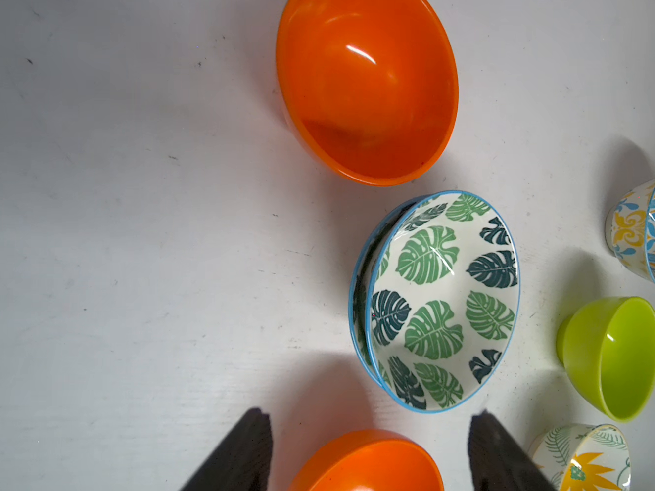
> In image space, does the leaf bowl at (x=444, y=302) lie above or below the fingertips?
Above.
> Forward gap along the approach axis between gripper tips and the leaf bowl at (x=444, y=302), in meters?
Roughly 0.136 meters.
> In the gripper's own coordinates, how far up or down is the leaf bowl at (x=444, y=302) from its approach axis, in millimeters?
Down: 62 millimeters.
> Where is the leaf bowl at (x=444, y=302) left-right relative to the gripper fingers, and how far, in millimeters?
Right: 52 millimeters.
